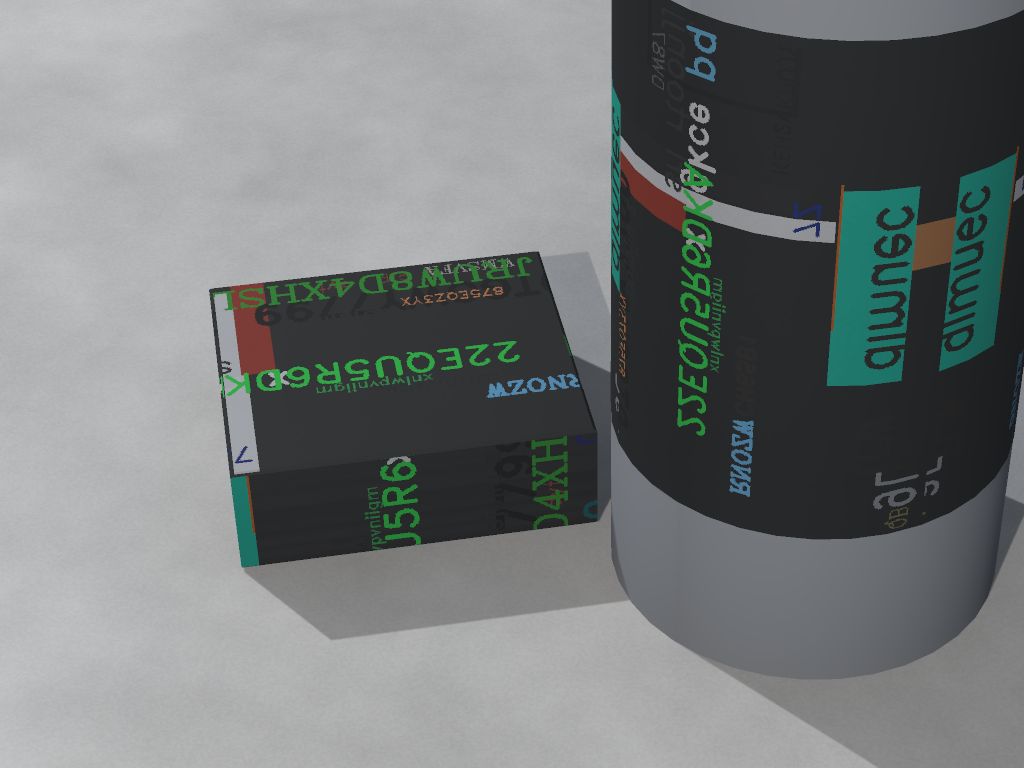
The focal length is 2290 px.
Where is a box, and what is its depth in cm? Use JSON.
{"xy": [400, 409], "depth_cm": 52.7}
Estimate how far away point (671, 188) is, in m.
0.436
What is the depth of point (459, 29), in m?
0.730
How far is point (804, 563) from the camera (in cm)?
47.4
